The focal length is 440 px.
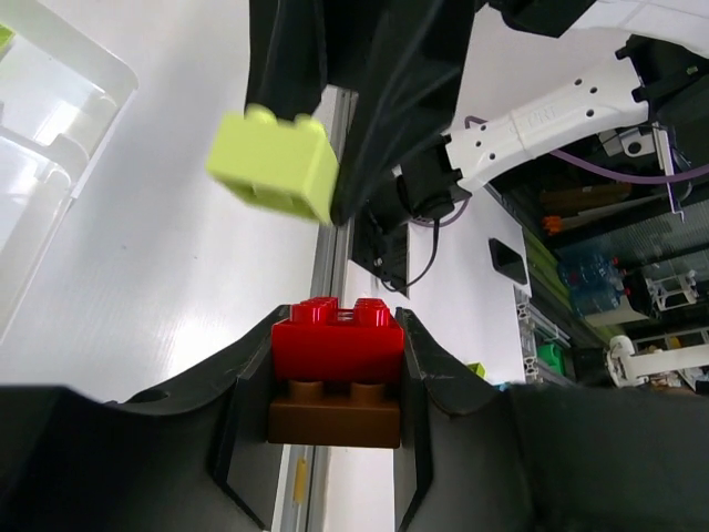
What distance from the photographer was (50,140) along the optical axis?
0.33 meters

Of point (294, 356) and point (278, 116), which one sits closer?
point (294, 356)

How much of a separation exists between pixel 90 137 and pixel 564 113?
44.2 cm

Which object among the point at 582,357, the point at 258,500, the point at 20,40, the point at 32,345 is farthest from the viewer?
the point at 582,357

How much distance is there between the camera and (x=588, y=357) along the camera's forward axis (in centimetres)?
103.5

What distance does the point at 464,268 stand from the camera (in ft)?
2.60

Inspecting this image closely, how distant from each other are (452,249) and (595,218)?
406.9 centimetres

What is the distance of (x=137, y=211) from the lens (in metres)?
0.36

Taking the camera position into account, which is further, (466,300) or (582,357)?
(582,357)

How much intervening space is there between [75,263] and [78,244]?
15mm

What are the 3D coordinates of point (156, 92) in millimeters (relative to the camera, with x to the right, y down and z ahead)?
(-190, -171, 415)

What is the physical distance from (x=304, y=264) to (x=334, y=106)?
0.28 meters

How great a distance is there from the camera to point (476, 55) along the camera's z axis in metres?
0.71

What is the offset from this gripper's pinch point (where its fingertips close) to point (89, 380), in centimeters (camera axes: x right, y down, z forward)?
(-17.8, 6.0, 14.9)

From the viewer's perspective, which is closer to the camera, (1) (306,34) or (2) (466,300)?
(1) (306,34)

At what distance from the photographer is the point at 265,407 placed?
10.3cm

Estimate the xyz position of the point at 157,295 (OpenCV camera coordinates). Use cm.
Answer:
(-16.1, 2.1, 35.5)

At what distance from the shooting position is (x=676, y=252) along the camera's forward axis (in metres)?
4.29

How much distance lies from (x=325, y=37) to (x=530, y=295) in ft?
3.11

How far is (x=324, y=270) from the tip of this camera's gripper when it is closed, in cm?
36.7

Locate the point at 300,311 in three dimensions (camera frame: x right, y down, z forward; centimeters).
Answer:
(-1.4, 1.1, 11.0)

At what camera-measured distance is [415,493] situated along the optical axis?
0.07m

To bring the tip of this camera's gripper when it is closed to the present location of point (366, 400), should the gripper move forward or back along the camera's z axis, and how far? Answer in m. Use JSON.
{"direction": "back", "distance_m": 0.046}

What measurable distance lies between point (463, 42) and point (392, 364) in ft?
0.40

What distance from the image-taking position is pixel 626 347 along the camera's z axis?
101.9cm

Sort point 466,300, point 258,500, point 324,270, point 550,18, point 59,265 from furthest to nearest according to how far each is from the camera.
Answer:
point 466,300 > point 324,270 > point 59,265 > point 550,18 > point 258,500

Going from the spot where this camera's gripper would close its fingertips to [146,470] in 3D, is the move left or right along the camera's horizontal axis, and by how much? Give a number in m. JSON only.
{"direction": "left", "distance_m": 0.019}
